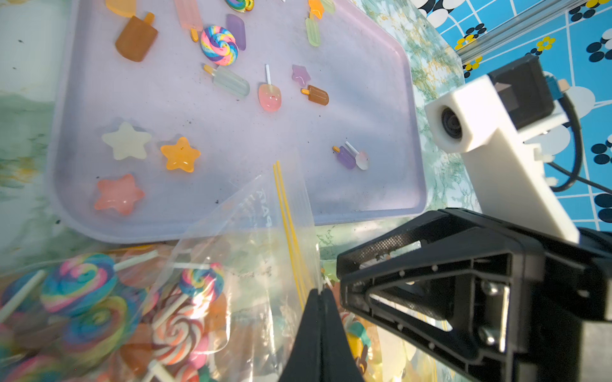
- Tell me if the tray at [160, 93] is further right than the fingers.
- no
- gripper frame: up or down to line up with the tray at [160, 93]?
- up
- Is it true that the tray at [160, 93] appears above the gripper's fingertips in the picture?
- yes
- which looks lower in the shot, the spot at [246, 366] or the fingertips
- the spot at [246, 366]
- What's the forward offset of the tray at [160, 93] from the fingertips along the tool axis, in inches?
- 3.7 in
